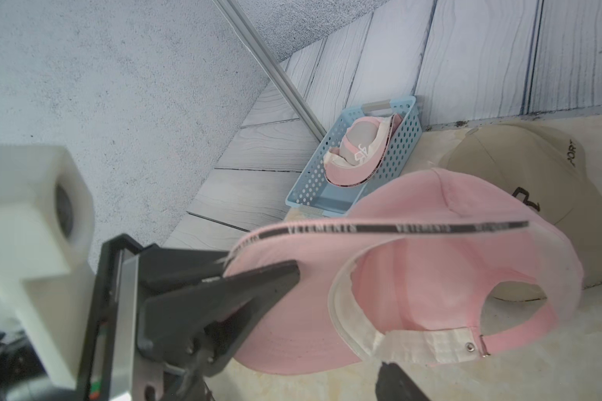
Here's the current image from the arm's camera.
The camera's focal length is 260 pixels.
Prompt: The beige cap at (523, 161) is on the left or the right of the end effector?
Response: Right.

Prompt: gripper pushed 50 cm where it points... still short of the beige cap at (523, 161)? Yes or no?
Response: No.

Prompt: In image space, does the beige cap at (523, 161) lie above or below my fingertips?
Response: Above.

